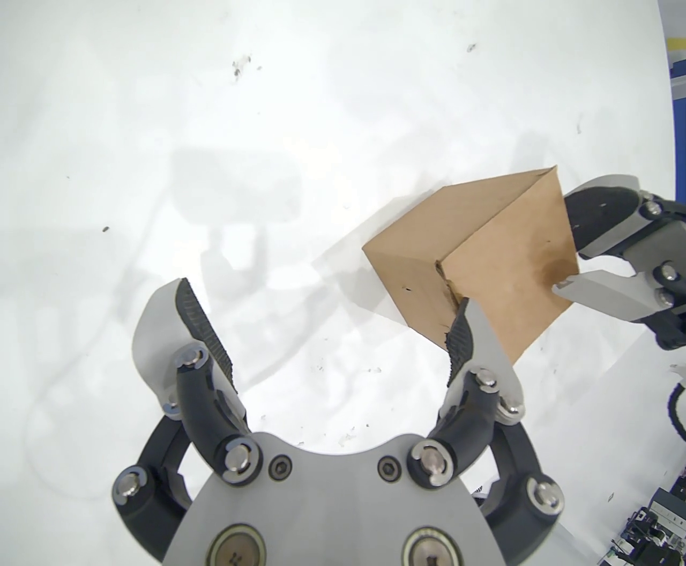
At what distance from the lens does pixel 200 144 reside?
13.7 centimetres

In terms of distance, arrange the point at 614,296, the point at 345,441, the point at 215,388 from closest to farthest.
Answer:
the point at 215,388 < the point at 614,296 < the point at 345,441

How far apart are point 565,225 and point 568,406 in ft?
1.210

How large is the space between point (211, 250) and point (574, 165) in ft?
1.164

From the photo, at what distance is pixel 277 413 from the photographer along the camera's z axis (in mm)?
185

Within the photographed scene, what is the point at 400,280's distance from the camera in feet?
0.530

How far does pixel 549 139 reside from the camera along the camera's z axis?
0.229m

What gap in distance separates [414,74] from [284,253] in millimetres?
155

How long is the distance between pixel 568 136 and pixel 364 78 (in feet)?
0.753

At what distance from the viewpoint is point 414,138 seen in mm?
181

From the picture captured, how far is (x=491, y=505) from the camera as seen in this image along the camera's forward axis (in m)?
0.064

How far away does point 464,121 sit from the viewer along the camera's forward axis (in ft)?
0.633

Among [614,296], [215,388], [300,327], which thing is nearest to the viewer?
[215,388]

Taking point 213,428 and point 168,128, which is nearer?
point 213,428

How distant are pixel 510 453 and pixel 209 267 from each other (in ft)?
0.526

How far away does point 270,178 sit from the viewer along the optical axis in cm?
15.3

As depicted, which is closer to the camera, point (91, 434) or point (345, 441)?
point (91, 434)

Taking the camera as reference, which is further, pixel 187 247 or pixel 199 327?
pixel 187 247

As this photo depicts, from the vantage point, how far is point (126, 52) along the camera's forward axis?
0.382ft

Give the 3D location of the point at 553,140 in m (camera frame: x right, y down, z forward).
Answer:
(0.212, -0.144, 0.232)

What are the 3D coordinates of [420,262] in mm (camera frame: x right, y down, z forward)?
(42, -13, 124)

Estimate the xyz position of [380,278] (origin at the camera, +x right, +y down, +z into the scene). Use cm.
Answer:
(3.5, -0.8, 19.2)
